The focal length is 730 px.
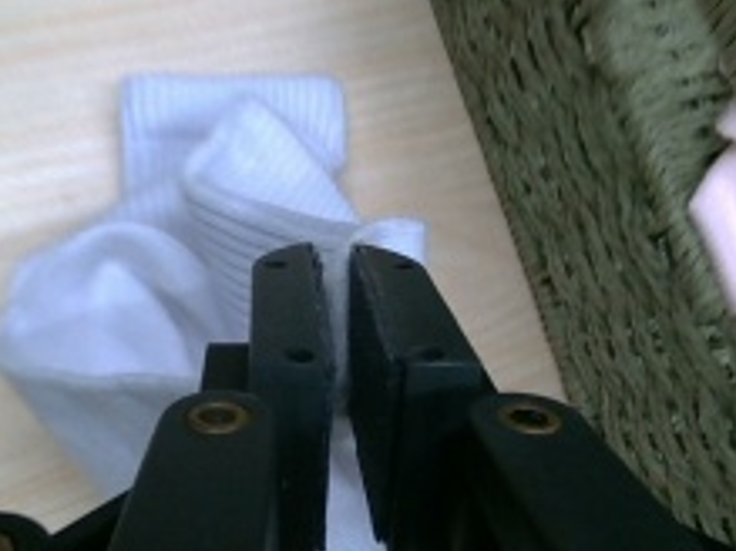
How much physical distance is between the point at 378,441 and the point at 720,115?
0.234 m

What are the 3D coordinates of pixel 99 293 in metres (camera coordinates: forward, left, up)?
(0.199, 0.076, -0.005)

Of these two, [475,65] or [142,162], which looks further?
[475,65]

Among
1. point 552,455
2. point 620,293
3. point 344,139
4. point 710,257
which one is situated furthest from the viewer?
point 344,139

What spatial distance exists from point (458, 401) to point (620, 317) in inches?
5.47

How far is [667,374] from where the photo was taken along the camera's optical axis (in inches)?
7.85

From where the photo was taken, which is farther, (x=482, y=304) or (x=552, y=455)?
(x=482, y=304)

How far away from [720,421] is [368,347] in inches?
4.91

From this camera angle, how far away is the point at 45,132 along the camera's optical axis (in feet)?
0.716

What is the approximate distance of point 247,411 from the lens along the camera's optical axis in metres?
0.076

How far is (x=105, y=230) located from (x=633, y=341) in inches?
5.94

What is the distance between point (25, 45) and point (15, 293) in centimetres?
8.2

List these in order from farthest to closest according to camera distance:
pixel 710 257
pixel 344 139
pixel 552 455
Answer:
pixel 344 139
pixel 710 257
pixel 552 455

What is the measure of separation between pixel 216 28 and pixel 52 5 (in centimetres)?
5.3

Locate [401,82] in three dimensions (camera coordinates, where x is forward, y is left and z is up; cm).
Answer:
(25.2, -1.0, 6.5)

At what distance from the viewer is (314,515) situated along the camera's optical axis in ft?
0.288

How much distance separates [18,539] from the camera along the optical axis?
5.8 centimetres

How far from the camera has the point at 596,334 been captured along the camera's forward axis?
0.730 feet

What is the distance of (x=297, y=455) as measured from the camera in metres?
0.086

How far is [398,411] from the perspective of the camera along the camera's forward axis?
0.085 m

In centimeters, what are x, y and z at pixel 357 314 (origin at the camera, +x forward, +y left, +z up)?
(11.1, 0.2, -0.6)

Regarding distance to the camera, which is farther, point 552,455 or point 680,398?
point 680,398

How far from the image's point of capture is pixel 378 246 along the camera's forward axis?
13.0 cm
